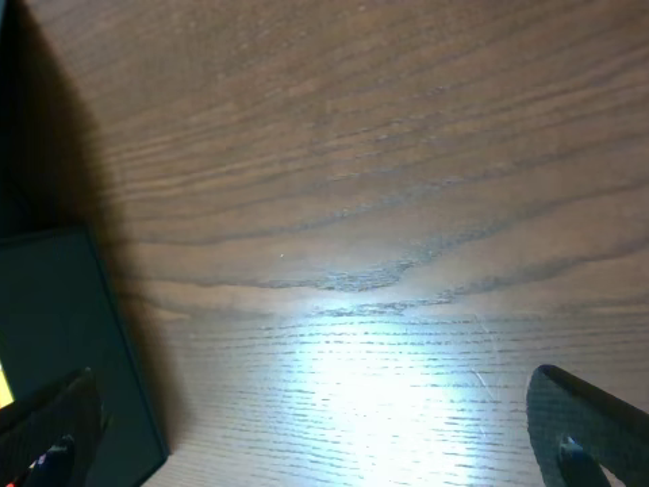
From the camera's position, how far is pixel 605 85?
16.4 centimetres

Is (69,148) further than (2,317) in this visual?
Yes

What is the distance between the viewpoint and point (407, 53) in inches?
7.41

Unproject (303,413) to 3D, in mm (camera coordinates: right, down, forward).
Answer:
(-12, 99, 255)

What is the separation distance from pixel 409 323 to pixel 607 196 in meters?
0.10

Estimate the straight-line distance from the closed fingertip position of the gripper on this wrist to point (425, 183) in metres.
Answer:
0.13

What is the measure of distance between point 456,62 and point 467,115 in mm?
22

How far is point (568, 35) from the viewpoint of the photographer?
0.16 metres

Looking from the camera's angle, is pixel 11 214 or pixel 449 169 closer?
pixel 449 169

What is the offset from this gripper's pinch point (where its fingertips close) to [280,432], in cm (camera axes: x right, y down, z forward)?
(-2.3, 8.0, 17.0)

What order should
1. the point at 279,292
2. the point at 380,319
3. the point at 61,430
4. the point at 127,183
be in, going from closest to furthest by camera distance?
1. the point at 61,430
2. the point at 380,319
3. the point at 279,292
4. the point at 127,183

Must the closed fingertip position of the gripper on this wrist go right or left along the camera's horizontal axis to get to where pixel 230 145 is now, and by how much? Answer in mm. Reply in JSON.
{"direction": "left", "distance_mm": 47}

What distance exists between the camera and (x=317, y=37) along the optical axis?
7.97 inches

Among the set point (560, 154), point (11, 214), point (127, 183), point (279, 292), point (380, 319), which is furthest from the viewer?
point (11, 214)

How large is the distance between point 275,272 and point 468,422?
0.403 ft

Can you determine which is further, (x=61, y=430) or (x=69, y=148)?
(x=69, y=148)

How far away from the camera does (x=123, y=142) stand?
0.27 m

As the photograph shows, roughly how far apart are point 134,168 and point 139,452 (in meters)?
0.19

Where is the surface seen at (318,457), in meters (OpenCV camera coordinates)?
(-0.004, 0.126, 0.257)

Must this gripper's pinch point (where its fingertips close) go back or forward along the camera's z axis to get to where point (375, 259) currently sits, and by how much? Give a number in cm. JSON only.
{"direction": "forward", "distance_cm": 12.0}

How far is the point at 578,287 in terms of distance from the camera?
0.18 m

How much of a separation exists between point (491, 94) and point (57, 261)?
263mm

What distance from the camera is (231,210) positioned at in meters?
0.24

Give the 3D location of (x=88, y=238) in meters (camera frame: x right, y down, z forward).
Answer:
(-0.160, -0.003, 0.291)

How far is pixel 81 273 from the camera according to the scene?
281 mm

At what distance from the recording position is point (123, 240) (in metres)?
0.28

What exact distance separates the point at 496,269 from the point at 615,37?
97 mm
